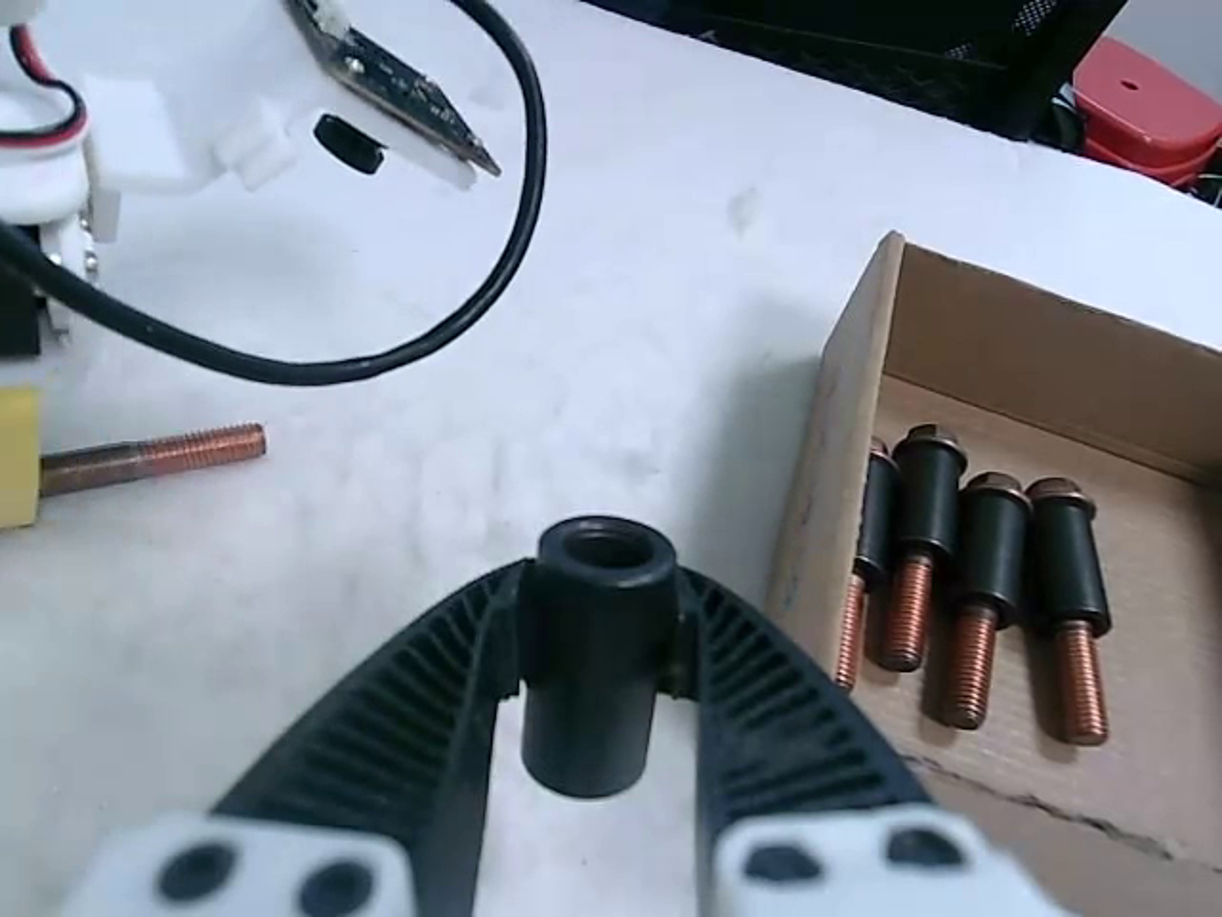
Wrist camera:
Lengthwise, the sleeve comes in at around 0.042 meters.
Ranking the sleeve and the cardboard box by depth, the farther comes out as the cardboard box.
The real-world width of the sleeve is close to 0.022 meters.
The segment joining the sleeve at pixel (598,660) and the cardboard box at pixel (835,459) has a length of 0.103 meters.
